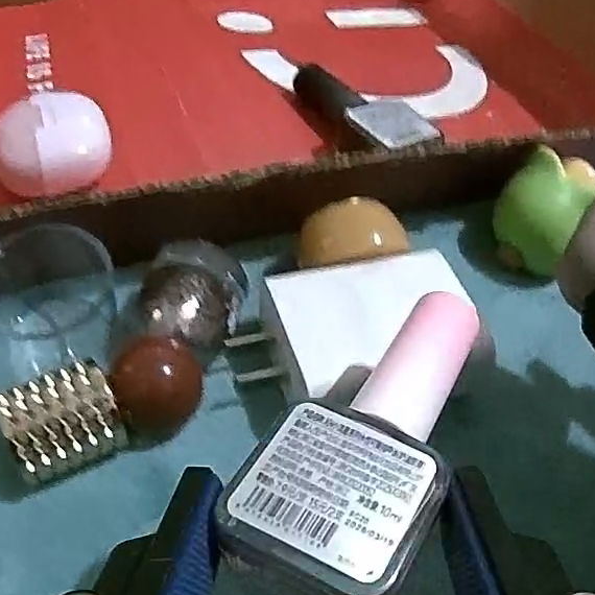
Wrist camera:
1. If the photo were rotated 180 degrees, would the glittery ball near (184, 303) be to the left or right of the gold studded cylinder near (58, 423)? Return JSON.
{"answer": "left"}
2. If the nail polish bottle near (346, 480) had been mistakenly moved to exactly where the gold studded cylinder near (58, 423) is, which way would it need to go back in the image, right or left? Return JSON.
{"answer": "right"}
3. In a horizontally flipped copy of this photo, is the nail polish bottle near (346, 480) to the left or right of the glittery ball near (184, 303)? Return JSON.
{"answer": "left"}
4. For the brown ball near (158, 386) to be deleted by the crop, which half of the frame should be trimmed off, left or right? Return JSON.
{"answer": "left"}
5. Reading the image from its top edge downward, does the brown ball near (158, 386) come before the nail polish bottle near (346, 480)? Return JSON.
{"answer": "yes"}
